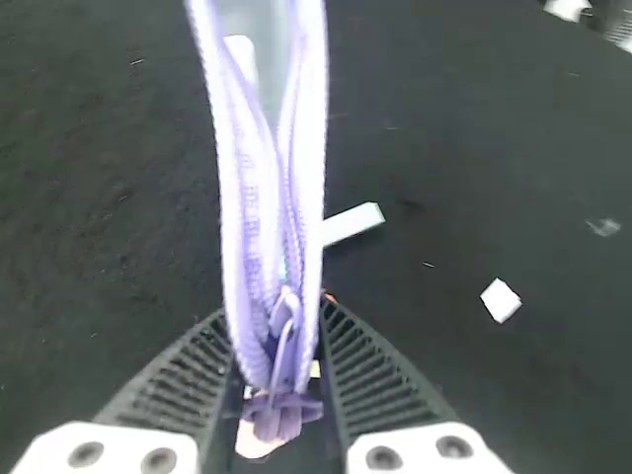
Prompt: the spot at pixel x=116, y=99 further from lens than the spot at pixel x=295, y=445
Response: Yes.

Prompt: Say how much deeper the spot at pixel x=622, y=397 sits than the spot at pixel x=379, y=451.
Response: 23.9 cm.

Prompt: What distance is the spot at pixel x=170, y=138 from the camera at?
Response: 32.6 cm.

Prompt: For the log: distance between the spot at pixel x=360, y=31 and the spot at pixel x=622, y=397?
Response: 33.8 cm.

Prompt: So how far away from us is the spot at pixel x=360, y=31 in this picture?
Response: 36.7 cm.

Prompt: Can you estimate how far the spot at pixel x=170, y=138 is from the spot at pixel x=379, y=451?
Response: 29.4 cm.

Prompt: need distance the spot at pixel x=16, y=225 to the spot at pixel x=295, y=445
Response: 23.4 cm.

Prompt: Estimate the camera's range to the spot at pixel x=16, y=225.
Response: 30.0 cm.

